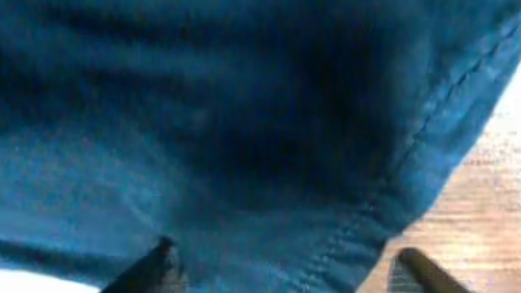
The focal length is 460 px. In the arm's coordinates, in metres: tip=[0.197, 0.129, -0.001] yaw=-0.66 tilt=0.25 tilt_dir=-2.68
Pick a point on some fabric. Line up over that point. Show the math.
Fabric: pixel (181, 39)
Where the gripper would land: (286, 243)
Offset right in the picture: about -0.019 m
Offset up in the picture: about 0.045 m
Picture right, in the arm's axes = (cos(yaw), sin(yaw)) = (cos(-0.66), sin(-0.66)) = (0.790, -0.613)
Picture up, in the arm's axes = (-sin(yaw), cos(yaw)) = (0.613, 0.790)
Move = offset right * picture right + offset up * picture up = -0.019 * (0.790, -0.613) + 0.045 * (0.613, 0.790) = (0.013, 0.047) m
Goal = tip + move = (0.197, 0.129) + (0.013, 0.047) = (0.210, 0.176) m
Length of the move = sqrt(0.013^2 + 0.047^2) = 0.049 m
Already lined up (within 0.02 m)? 0.049 >= 0.02, so no
